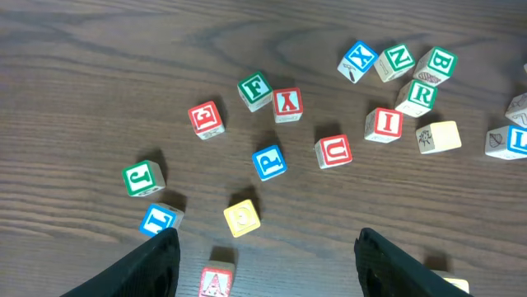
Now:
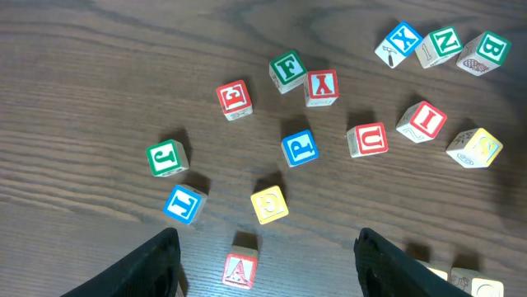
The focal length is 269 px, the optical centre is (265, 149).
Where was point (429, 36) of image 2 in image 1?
[384, 53]
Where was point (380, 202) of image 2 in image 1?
[350, 210]
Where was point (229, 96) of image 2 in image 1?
[200, 117]
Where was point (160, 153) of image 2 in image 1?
[136, 173]
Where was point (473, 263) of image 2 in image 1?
[441, 264]
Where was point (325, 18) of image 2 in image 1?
[290, 40]
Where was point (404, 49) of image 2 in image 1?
[362, 66]
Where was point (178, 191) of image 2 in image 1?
[153, 210]
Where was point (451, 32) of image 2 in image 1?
[403, 49]
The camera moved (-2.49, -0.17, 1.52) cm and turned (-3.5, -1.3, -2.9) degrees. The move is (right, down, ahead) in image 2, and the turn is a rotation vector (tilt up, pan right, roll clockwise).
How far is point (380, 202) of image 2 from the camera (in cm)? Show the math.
In image 1: (350, 210)
Lens distortion: small
With the camera's turn undone = (350, 210) rotated by (3.5, 1.3, 2.9) degrees = (353, 198)
Disparity in x = 353 - 380 = -27 px
Pixels from centre = 353 - 265 = 88 px
Depth = (focal length * move right - pixels from centre * move ahead) / disparity = (269 * (-2.49) - 88 * 1.52) / (-27) = (-669.81 - 133.76) / (-27) = -803.57 / (-27) = 29.8 cm
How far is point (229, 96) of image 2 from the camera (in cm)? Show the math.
In image 1: (200, 117)
Lens distortion: small
With the camera's turn undone = (200, 117) rotated by (3.5, 1.3, 2.9) degrees = (208, 97)
Disparity in x = 208 - 229 = -21 px
Pixels from centre = 208 - 265 = -57 px
Depth = (focal length * move right - pixels from centre * move ahead) / disparity = (269 * (-2.49) - (-57) * 1.52) / (-21) = (-669.81 - (-86.64)) / (-21) = -583.17 / (-21) = 27.8 cm
